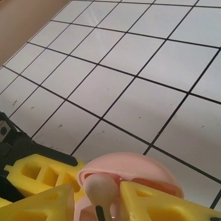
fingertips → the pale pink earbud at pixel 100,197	0.3 cm
